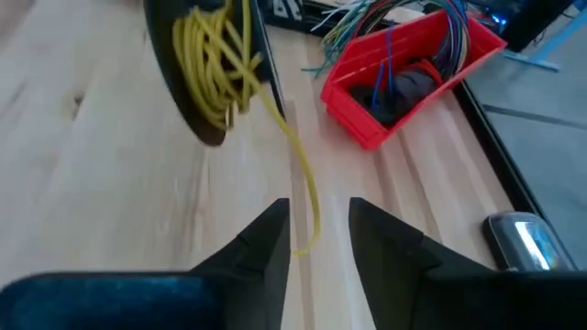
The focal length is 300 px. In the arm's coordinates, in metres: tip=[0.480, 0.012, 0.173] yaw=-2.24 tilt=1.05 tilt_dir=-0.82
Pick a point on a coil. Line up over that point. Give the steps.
Coil: at (215, 63)
Spot straight below the gripper: (251, 313)
Offset right in the image ≈ -0.046 m
Offset up in the image ≈ 0.042 m
Image right, in the arm's axes = (cos(yaw), sin(yaw)) = (cos(-2.24), sin(-2.24)) = (-0.620, -0.784)
Image up, in the arm's axes = (-sin(yaw), cos(yaw)) = (0.784, -0.620)
Move = offset right × image right + offset up × image up = -0.046 × (-0.620, -0.784) + 0.042 × (0.784, -0.620) = (0.061, 0.010) m
Goal = tip + move = (0.480, 0.012) + (0.061, 0.010) = (0.541, 0.022) m
Distance to move = √(0.061² + 0.010²) = 0.062 m
Lined up before the move (within 0.02 m)? 0.062 ≥ 0.02, so no
